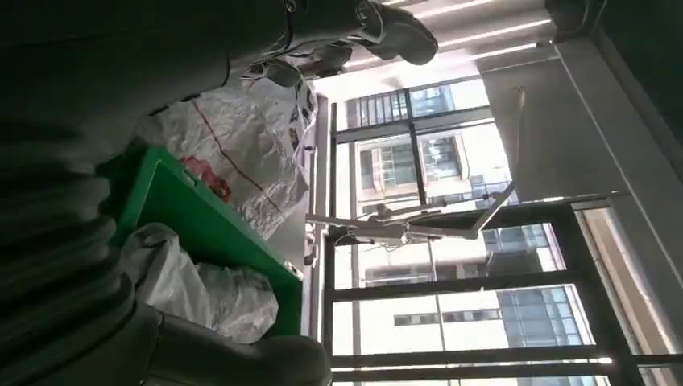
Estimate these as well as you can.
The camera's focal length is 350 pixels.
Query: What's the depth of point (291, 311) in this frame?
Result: approx. 0.592 metres
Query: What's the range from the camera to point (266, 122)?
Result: approx. 0.521 metres
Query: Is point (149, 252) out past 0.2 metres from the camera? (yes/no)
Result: yes
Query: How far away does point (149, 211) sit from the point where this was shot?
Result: approx. 0.366 metres
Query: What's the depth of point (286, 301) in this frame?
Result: approx. 0.599 metres
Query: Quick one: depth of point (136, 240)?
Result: approx. 0.255 metres
